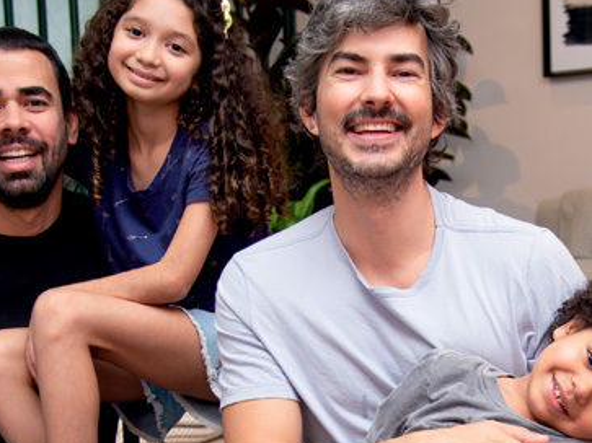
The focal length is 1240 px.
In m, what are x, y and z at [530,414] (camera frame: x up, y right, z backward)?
(-0.24, 0.29, -1.49)

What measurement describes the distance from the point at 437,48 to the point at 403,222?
9.6 inches

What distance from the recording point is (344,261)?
168 centimetres

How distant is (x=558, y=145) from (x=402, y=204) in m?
3.85

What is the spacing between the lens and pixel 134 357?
204 cm

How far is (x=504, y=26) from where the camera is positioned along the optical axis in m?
5.54

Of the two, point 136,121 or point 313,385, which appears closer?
point 313,385

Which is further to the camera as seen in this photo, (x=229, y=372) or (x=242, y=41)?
(x=242, y=41)

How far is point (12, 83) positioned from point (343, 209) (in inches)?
28.2

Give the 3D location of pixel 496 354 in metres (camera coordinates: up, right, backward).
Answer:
(-0.17, 0.26, -1.59)

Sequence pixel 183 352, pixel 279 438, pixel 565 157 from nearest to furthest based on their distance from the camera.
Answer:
pixel 279 438 < pixel 183 352 < pixel 565 157

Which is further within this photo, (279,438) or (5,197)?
(5,197)

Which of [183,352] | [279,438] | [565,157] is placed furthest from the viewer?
[565,157]

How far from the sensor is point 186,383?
213cm

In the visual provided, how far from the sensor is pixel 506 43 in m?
5.53

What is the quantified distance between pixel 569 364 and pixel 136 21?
3.57 feet

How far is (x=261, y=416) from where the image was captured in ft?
5.19

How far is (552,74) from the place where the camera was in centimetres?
535

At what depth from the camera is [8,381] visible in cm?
195

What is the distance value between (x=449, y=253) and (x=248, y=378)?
0.31m

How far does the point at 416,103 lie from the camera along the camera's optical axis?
5.38 feet

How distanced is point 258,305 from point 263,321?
0.08 feet

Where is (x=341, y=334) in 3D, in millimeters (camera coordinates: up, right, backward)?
(-149, 60, -1620)
